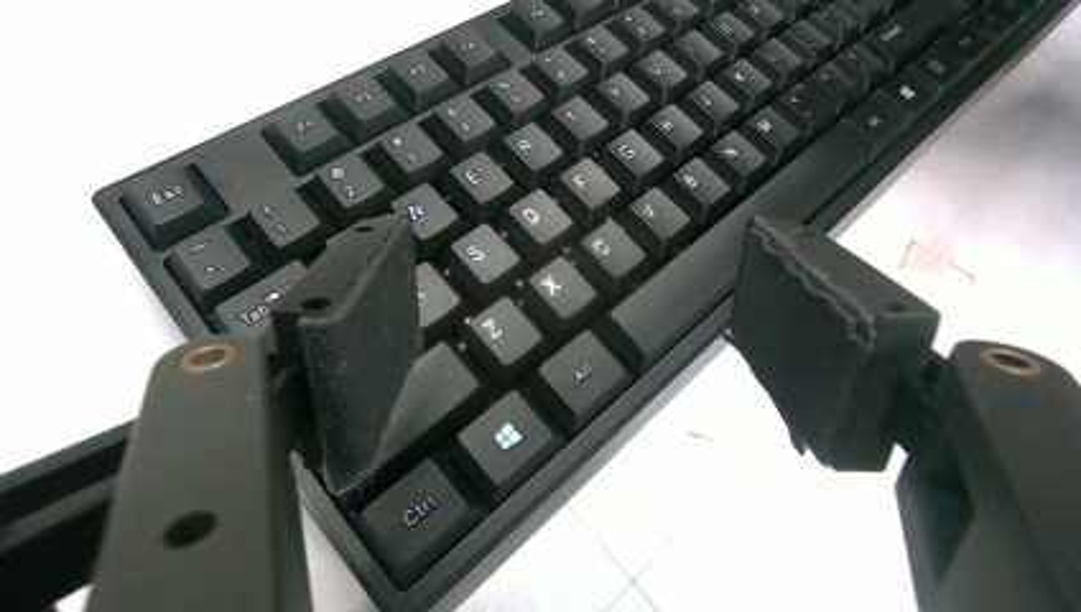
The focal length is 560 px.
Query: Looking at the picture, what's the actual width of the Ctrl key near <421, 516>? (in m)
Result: 0.020 m
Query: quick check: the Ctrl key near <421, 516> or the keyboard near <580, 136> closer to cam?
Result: The Ctrl key
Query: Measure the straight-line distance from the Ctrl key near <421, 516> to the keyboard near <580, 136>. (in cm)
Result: 10.9 cm
